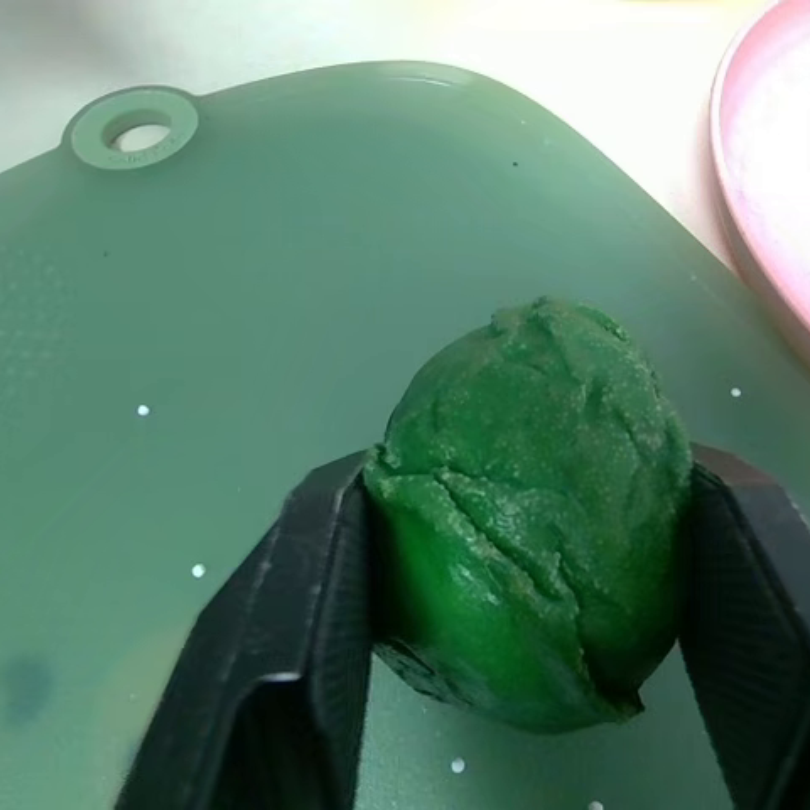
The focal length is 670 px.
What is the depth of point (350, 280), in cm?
16.5
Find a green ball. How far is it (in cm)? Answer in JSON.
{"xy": [527, 476], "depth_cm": 7.5}
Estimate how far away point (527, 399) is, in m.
0.079
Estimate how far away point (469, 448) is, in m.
0.078
